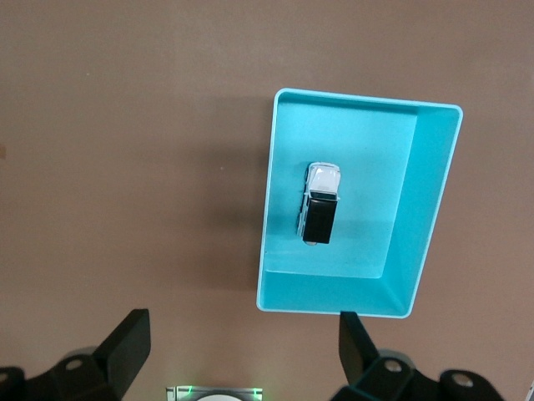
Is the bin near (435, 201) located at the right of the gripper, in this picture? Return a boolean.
True

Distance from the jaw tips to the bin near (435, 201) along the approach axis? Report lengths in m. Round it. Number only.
0.28

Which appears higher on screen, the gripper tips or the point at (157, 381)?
The gripper tips

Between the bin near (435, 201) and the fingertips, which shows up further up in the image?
The bin near (435, 201)

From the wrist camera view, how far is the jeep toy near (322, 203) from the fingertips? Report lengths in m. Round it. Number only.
0.33

